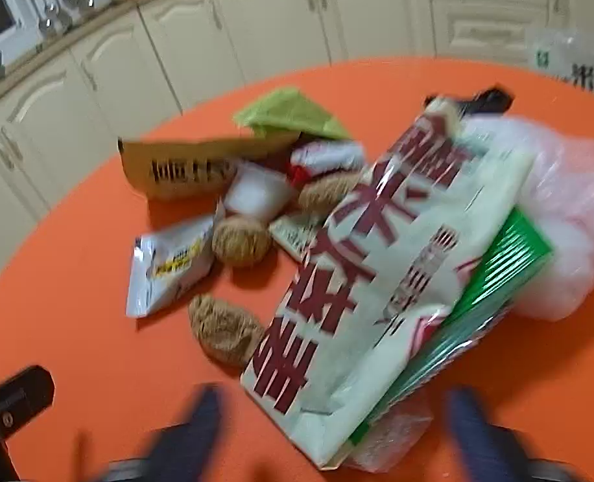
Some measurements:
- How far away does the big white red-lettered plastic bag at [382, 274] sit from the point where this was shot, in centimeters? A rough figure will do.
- about 11 centimeters
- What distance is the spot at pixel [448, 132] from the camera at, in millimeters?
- about 131 millimeters
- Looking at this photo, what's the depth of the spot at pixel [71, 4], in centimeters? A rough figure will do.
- about 152 centimeters
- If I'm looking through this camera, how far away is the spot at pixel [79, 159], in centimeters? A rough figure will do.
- about 134 centimeters
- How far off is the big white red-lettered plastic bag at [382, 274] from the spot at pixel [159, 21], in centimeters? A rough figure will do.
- about 179 centimeters
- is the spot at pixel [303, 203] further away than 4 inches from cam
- yes
